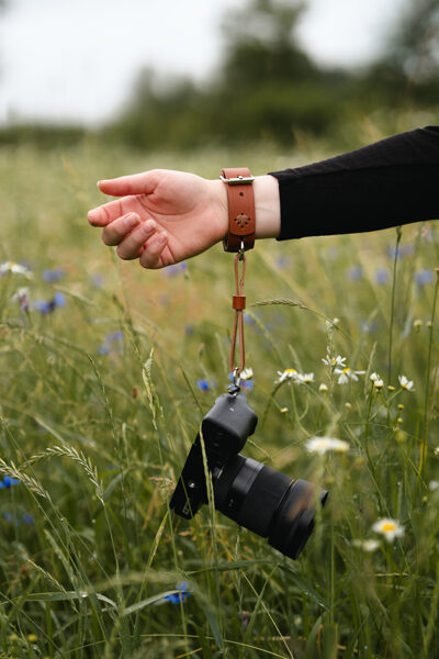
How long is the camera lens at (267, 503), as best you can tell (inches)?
4.1
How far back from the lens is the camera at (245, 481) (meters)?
0.808
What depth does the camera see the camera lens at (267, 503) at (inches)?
31.2
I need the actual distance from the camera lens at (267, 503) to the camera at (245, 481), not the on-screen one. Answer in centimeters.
3.1
